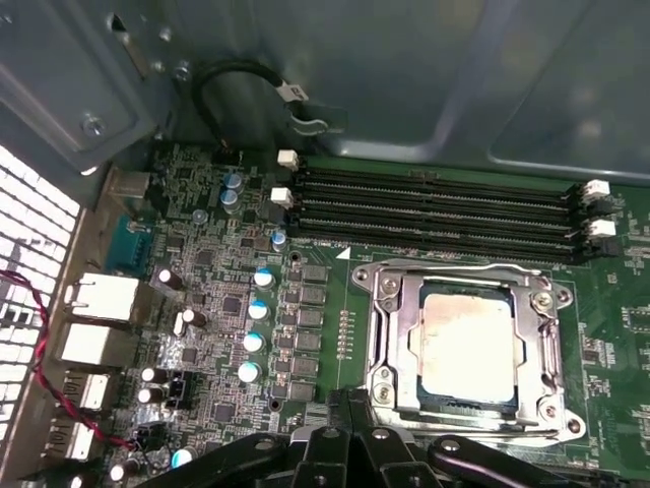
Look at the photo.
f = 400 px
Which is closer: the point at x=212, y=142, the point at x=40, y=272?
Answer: The point at x=40, y=272 is closer to the camera.
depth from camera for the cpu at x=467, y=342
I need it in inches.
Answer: I'd say 6.8 inches.
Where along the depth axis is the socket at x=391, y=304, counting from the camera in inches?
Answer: 7.2 inches.
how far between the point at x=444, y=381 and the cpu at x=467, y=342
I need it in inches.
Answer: Somewhere around 0.8 inches.
